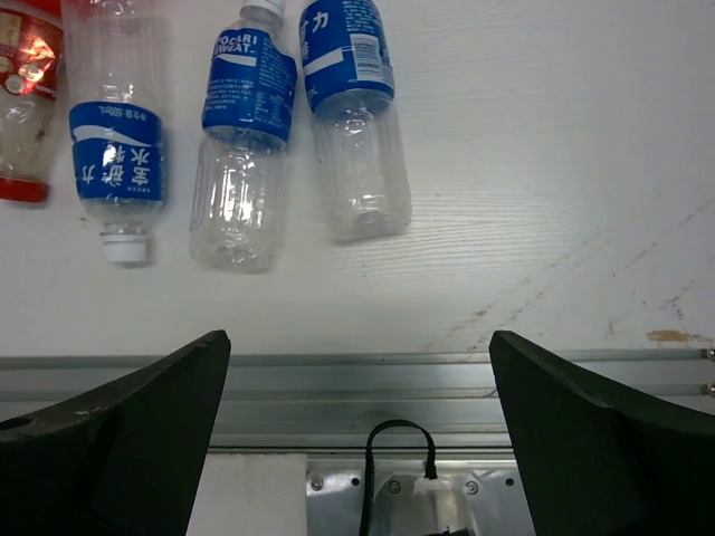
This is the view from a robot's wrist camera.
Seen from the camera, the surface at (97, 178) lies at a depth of 305mm.
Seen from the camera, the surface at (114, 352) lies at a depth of 370mm.
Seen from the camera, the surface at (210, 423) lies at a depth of 134mm.
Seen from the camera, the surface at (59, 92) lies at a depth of 373mm.
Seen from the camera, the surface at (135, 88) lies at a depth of 346mm.
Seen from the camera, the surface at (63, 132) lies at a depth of 373mm.
